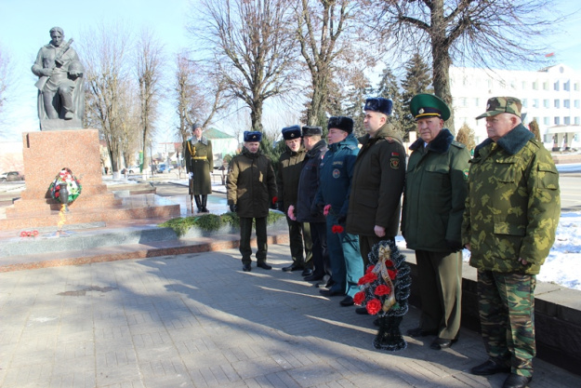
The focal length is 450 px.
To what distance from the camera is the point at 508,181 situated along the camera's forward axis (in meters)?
3.01

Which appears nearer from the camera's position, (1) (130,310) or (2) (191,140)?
(1) (130,310)

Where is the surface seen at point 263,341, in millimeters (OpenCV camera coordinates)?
(-242, 1318, 4055)

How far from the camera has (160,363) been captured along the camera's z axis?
366cm

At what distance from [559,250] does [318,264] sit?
2.88 m

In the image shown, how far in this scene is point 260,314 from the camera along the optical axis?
4805 mm

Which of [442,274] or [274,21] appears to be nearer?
[442,274]

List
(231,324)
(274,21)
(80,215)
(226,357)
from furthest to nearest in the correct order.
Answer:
(274,21) > (80,215) > (231,324) > (226,357)

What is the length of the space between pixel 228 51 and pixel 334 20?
5707 mm

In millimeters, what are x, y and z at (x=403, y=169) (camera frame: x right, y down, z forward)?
(1046, -223, 4168)

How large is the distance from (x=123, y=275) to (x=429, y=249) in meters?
4.71

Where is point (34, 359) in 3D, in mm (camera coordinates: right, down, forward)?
(-2172, 1406, 3840)

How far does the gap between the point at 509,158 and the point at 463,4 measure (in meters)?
8.03

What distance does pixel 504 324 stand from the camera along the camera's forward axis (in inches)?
129

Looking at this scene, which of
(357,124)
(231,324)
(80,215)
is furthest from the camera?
(357,124)

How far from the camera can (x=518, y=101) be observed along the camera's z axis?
3.15 m

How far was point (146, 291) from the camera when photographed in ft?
19.1

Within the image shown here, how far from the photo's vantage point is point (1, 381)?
3471mm

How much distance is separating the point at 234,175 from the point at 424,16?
6.74 meters

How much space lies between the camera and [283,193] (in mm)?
6875

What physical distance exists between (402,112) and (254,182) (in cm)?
4638

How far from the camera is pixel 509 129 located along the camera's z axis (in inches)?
123

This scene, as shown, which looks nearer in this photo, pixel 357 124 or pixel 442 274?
pixel 442 274
